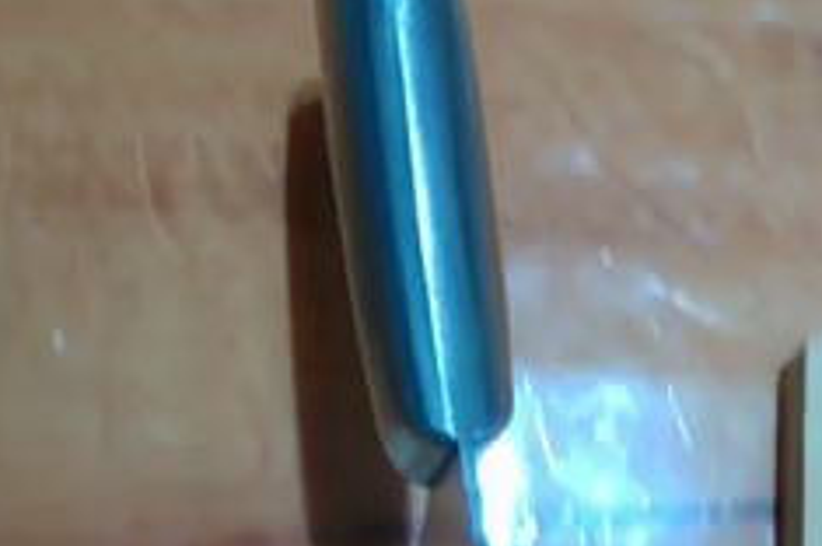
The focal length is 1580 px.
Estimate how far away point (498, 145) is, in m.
0.342
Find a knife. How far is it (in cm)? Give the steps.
Pixel: (414, 211)
Endpoints: (359, 330), (505, 312)
Apparent span = √((505 - 359)² + (330 - 312)²) = 147 px
True span ≈ 2.2 cm
Distance from the camera = focal length × true span / apparent span = 1580 × 2.2 / 147 = 23.6 cm
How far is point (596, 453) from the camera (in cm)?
32.6
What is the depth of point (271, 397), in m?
0.337
